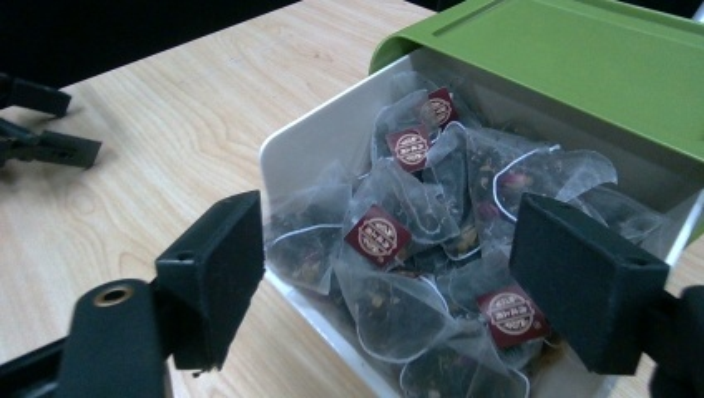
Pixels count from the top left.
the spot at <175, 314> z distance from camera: 66 mm
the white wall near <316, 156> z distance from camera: 172 mm
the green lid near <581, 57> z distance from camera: 167 mm
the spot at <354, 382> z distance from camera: 190 mm
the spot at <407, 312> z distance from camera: 137 mm
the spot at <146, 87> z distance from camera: 381 mm
